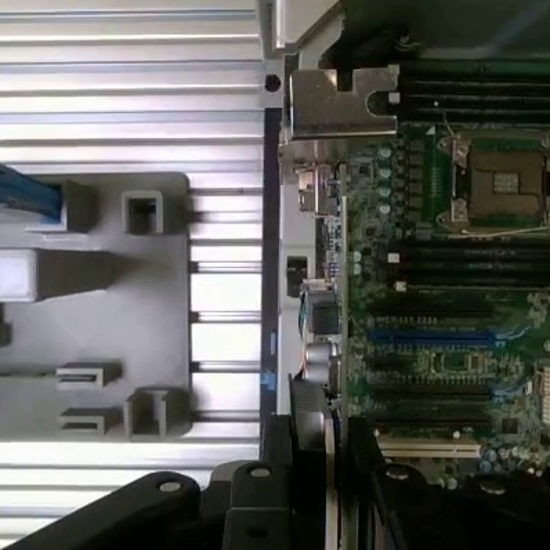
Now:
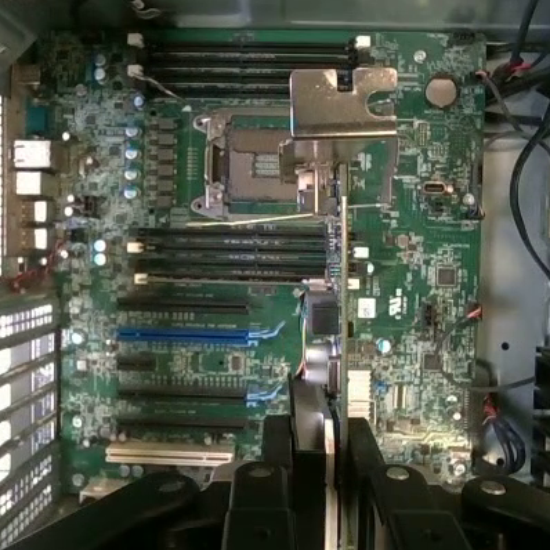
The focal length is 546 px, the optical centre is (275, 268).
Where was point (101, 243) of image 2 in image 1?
[358, 254]
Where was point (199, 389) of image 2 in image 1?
[442, 386]
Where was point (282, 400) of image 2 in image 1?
[522, 396]
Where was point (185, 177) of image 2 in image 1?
[430, 194]
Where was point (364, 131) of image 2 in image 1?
moved
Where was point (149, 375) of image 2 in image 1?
[395, 375]
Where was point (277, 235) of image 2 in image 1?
[513, 246]
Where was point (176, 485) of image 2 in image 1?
on the gripper
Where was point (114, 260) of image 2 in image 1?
[364, 270]
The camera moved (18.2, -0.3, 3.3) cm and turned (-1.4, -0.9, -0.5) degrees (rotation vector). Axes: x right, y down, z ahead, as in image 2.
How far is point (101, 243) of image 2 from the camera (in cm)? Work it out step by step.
Match in image 1: (358, 254)
Lens distortion: small
Without the rotation = (358, 254) rotated by (1.4, 0.9, 0.5) degrees = (367, 241)
Disparity in x = 367 - 101 = 266 px
Pixels from centre = 367 - 275 = 92 px
Depth = (focal length * move right - pixels from centre * move ahead) / disparity = (546 * 18.2 - 92 * 3.3) / 266 = (9937.2 - 303.6) / 266 = 9633.6 / 266 = 36.2 cm
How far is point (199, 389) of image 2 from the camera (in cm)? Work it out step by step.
Match in image 1: (442, 386)
Lens distortion: small
Without the rotation = (442, 386) rotated by (1.4, 0.9, 0.5) degrees = (450, 374)
Disparity in x = 450 - 199 = 251 px
Pixels from centre = 450 - 275 = 175 px
Depth = (focal length * move right - pixels from centre * move ahead) / disparity = (546 * 18.2 - 175 * 3.3) / 251 = (9937.2 - 577.5) / 251 = 9359.7 / 251 = 37.3 cm
